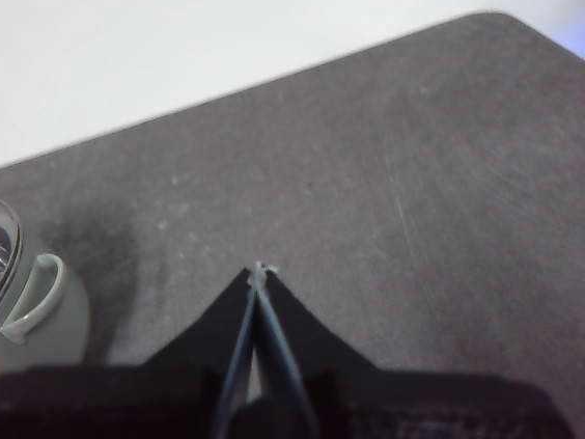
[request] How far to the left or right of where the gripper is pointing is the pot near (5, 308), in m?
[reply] Roughly 0.192 meters to the left.
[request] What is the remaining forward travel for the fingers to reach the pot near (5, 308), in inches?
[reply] Roughly 7.2 inches ahead of the tips.
